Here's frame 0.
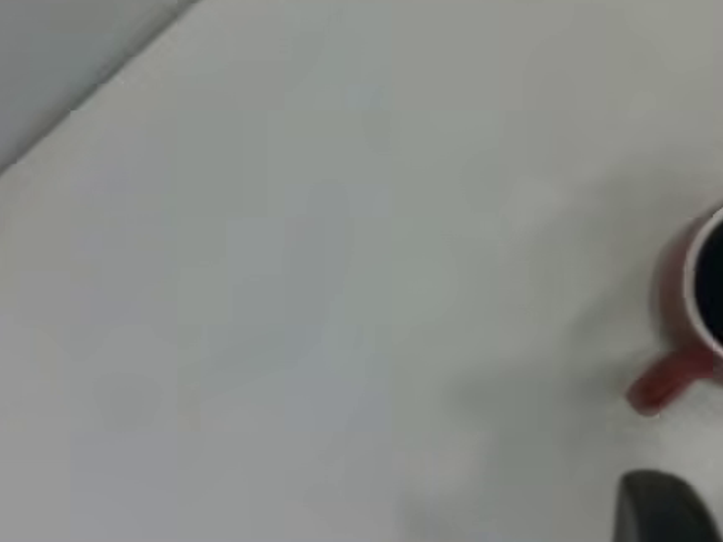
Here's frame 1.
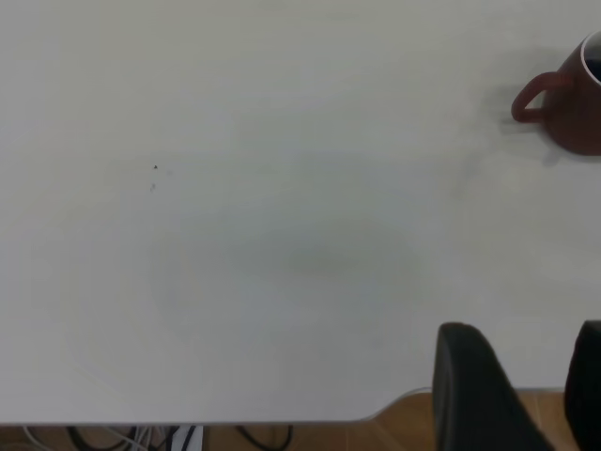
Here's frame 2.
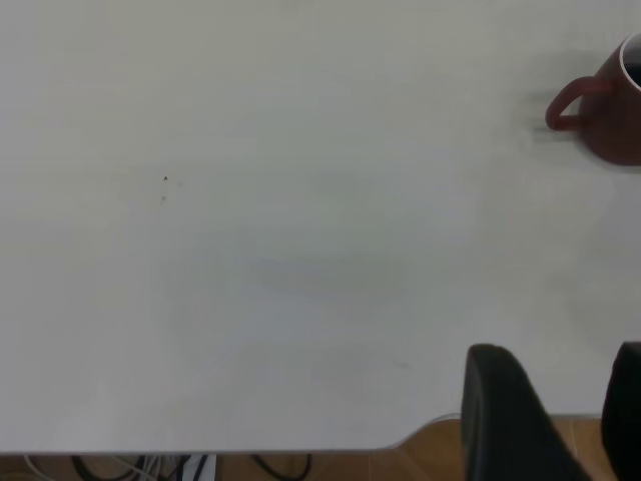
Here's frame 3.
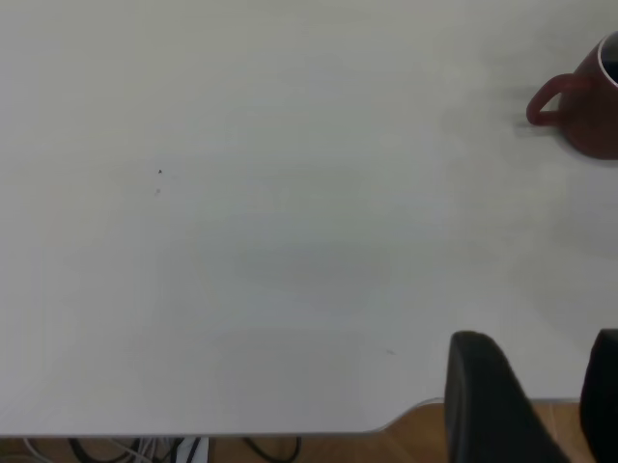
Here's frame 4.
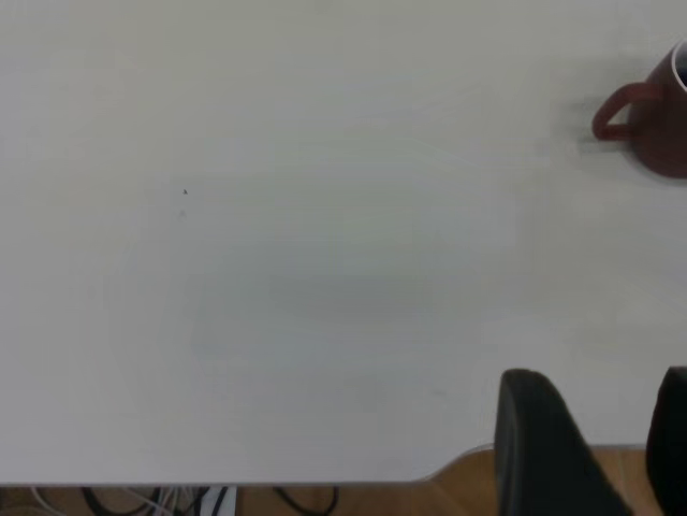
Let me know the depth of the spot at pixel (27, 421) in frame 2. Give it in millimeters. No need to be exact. 471 mm
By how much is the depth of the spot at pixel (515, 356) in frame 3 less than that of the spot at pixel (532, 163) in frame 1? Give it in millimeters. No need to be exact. 78 mm
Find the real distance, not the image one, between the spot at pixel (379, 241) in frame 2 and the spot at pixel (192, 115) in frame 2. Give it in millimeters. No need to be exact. 222 mm
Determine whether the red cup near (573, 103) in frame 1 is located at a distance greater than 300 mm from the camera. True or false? true
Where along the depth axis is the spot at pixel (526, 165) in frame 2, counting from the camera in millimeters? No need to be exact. 566 mm
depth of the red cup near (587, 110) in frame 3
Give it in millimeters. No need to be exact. 522 mm
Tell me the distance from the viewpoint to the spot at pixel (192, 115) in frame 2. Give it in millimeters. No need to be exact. 595 mm
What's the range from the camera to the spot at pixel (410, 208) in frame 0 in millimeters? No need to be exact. 573 mm
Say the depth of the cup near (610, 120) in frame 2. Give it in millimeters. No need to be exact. 524 mm
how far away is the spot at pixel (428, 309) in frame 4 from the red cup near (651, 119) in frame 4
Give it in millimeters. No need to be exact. 234 mm
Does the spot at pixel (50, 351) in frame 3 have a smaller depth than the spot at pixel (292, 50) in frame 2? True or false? true
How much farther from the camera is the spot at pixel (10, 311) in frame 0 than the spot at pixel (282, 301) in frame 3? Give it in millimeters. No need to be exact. 120 mm
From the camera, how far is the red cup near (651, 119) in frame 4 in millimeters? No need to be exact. 530 mm
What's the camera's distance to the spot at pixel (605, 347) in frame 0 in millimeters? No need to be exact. 538 mm
